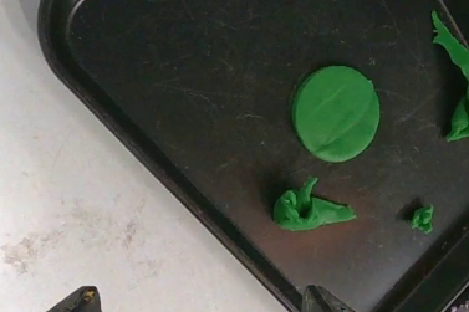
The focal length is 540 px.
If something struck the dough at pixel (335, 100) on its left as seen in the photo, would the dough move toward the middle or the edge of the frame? the edge
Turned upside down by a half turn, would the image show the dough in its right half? no
